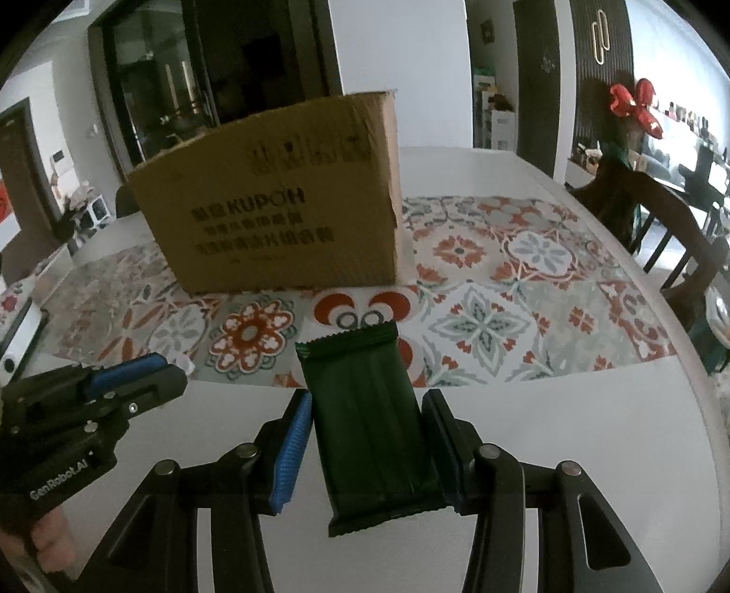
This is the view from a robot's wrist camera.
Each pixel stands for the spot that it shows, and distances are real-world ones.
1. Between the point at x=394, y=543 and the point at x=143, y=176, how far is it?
30.9 cm
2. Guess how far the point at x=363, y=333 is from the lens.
13.4 cm
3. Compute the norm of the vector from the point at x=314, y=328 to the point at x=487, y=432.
14.2 cm
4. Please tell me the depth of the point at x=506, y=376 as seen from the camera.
16.4 cm
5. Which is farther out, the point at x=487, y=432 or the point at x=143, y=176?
The point at x=143, y=176
